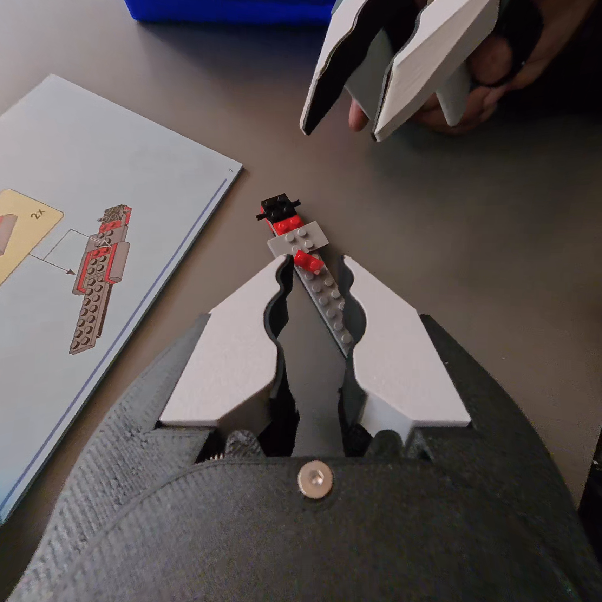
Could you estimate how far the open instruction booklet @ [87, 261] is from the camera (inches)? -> 5.9
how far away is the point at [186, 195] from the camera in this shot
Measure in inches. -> 6.6
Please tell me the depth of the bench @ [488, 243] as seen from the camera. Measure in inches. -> 7.6
